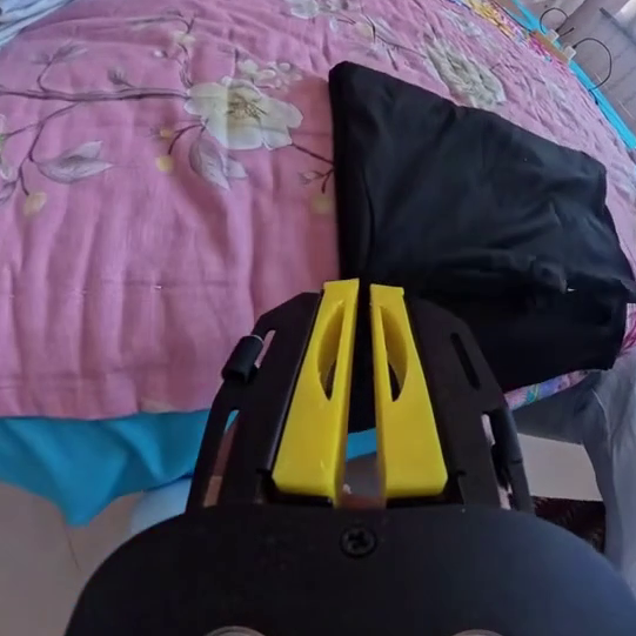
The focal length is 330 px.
Is the pink flowered quilt near column 107, row 200 out past 10 cm from the camera?
Answer: Yes.
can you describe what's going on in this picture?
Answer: a black gripper with yellow fingers is pointing at a bed covered with a pink floral cover, with bright blue fabric showing along the edge. a piece of black cloth is lying on the bed near the fingers. there's some gray fabric on the right and a couple of hangers in the top right corner.
Quick one: depth of the point near column 474, row 213? Report lengths in cm.
Answer: ~28.1 cm.
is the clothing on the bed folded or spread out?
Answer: it looks folded into a rough rectangle.
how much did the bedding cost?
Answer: can't tell, there's nothing in the photo showing its price.
need distance the point near column 474, row 213 to the surface at column 319, row 78
Report lengths in cm.
Answer: ~21.9 cm.
